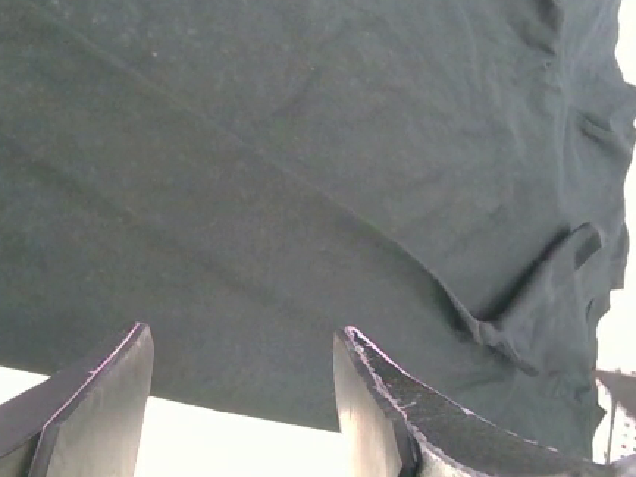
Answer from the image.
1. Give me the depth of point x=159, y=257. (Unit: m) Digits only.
0.258
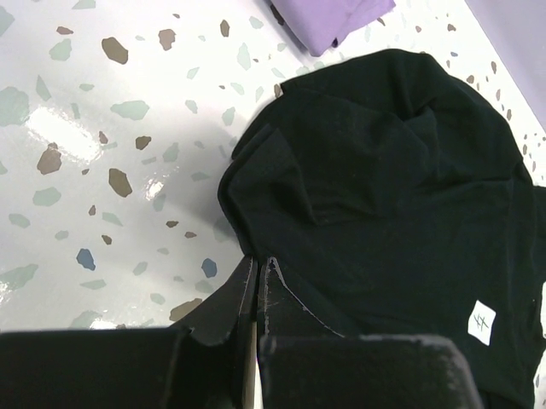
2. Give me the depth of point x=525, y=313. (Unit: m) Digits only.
0.501
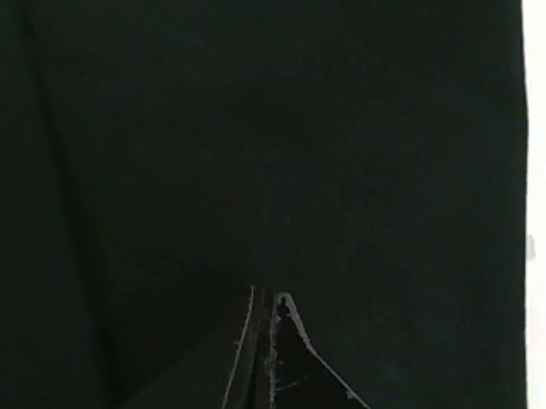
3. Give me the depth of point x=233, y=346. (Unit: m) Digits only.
0.107
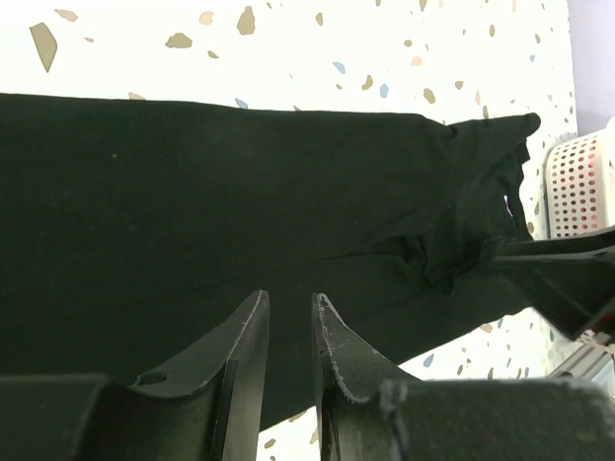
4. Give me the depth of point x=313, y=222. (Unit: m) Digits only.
0.314
